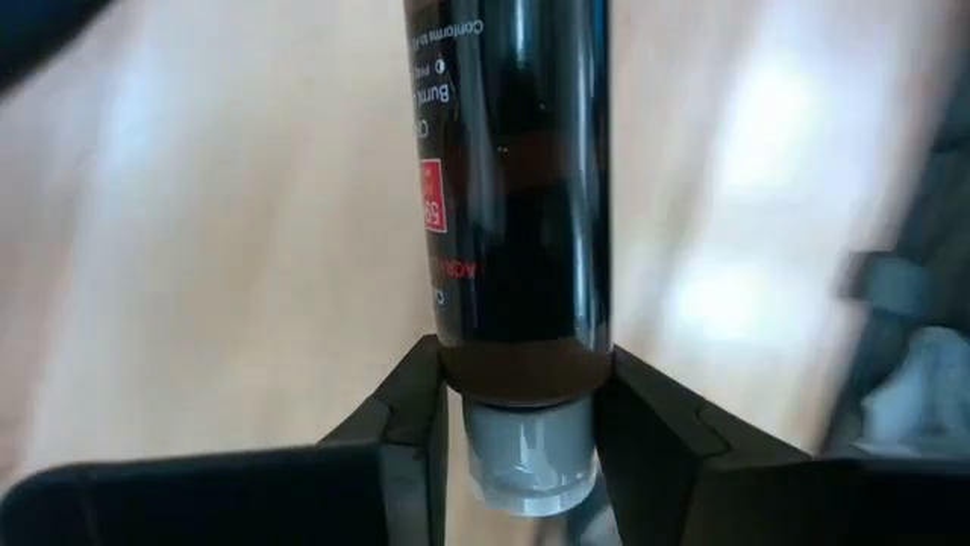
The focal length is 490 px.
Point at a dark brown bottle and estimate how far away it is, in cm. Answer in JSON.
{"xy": [510, 73], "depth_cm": 6.8}
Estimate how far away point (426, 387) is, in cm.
7.8
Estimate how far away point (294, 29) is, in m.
0.131
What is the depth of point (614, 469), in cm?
8.2
